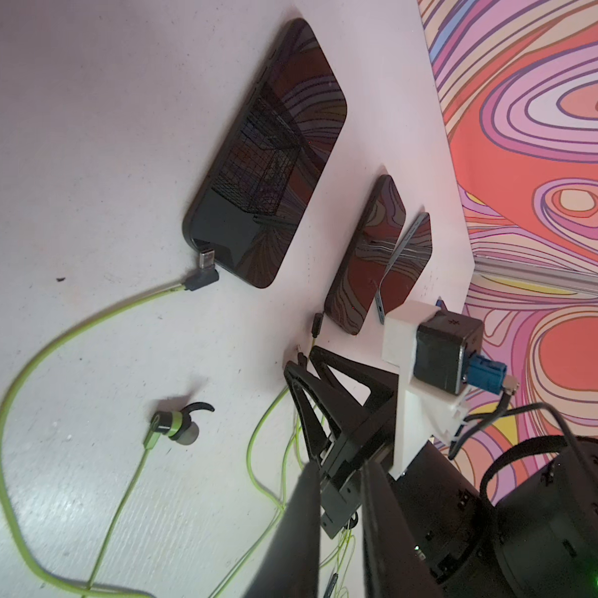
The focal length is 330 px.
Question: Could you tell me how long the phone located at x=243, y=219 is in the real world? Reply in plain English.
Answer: Best guess, 14.8 centimetres.

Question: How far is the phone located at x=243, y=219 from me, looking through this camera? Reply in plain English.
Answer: Around 19.6 centimetres.

